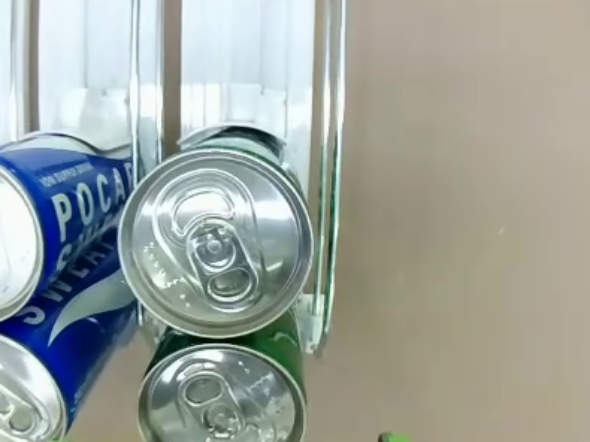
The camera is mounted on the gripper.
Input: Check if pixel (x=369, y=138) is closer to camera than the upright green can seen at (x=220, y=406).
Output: no
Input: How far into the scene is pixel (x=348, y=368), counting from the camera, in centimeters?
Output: 30.6 cm
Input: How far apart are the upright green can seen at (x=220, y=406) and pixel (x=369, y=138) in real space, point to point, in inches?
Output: 6.7 in
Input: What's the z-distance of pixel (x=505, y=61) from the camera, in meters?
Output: 0.270 m
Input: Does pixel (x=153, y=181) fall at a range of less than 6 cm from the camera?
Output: no
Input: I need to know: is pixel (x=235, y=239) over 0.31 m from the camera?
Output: no
